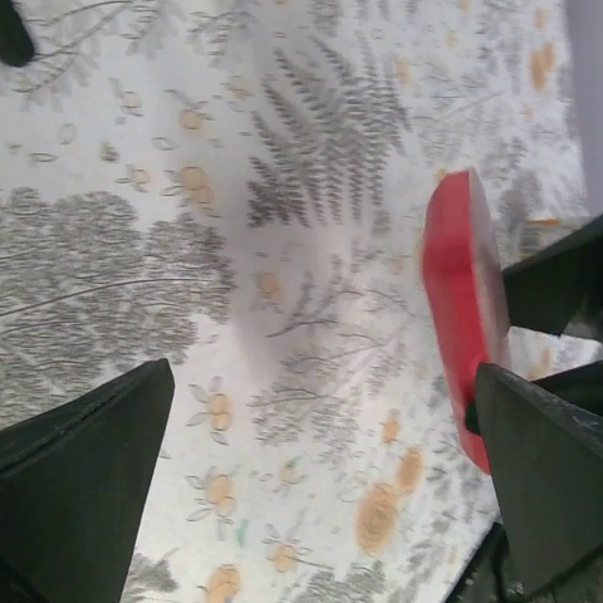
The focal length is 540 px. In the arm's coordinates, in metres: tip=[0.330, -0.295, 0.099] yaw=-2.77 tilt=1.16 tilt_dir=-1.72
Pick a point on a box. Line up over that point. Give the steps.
Box: pixel (459, 289)
Going straight down, the gripper lands at: (145, 362)
Gap right in the image ≈ 0.042 m
Gap up in the image ≈ 0.025 m
Image right, in the arm's axes = (cos(yaw), sin(yaw)) = (cos(-2.77), sin(-2.77)) = (-0.932, -0.363)
Image up, in the arm's axes = (-sin(yaw), cos(yaw)) = (0.363, -0.932)
Move = gap right × image right + gap up × image up = 0.042 × (-0.932, -0.363) + 0.025 × (0.363, -0.932) = (-0.030, -0.039) m
Goal = tip + move = (0.330, -0.295) + (-0.030, -0.039) = (0.300, -0.334) m
Distance to move = √((-0.030)² + (-0.039)²) = 0.049 m
Lined up already (within 0.02 m)? 0.049 ≥ 0.02, so no
